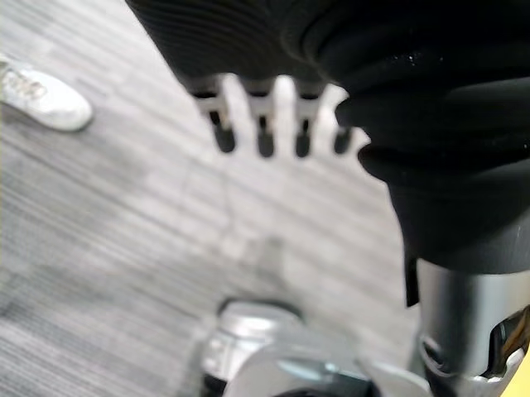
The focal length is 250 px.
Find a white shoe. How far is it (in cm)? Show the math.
Pixel: (41, 95)
Endpoints: (30, 117), (51, 76)
Size in the image = √((51 - 30)² + (117 - 76)²) = 46 px
True size ≈ 10.7 cm
Depth = focal length · true size / size in the image = 250 · 10.7 / 46 = 58.2 cm
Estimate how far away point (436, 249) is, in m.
0.076
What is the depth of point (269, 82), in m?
0.099
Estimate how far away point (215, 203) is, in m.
0.590
